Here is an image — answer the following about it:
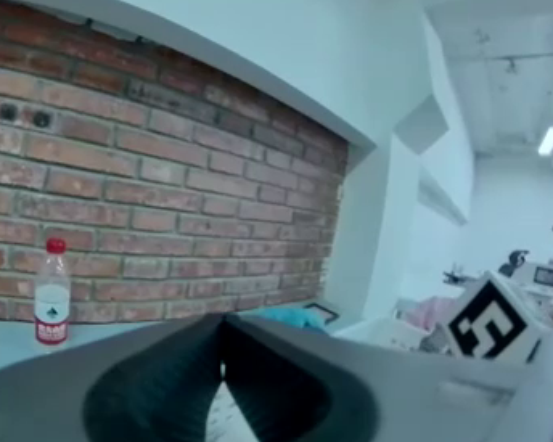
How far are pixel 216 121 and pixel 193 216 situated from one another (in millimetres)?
259

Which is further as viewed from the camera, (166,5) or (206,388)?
(166,5)

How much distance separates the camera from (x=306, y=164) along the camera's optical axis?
874 mm

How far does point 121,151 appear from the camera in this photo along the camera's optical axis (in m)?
0.436

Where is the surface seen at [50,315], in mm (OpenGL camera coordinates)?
(-364, -174, -285)

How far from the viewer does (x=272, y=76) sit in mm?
540

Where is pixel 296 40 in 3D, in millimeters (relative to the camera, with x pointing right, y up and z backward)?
(77, 483, -570)

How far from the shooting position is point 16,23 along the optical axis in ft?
0.684

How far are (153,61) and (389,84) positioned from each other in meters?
0.918

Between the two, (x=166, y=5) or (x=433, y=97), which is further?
(x=433, y=97)

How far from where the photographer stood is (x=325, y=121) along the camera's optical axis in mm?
793

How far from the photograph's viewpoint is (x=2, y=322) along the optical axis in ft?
0.952

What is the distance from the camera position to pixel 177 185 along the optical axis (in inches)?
21.47

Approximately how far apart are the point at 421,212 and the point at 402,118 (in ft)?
4.970

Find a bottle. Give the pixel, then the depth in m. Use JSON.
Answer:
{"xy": [53, 291], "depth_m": 0.290}

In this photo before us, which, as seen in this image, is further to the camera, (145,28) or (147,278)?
(147,278)

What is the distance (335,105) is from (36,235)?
2.839ft

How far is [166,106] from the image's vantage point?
48.8cm
